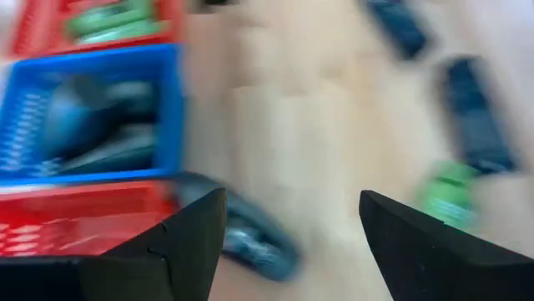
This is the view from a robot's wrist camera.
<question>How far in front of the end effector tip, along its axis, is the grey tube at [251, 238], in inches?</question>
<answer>Around 2.7 in to go.</answer>
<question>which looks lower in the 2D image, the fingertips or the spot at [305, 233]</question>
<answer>In the 2D image, the spot at [305, 233] appears lower than the fingertips.</answer>
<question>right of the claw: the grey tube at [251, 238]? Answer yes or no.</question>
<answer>no</answer>
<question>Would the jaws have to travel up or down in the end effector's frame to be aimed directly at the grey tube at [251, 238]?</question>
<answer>Move the gripper down.</answer>
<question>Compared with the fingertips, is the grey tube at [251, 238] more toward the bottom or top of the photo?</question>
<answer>The grey tube at [251, 238] is nearer the bottom of the photo than the fingertips.</answer>
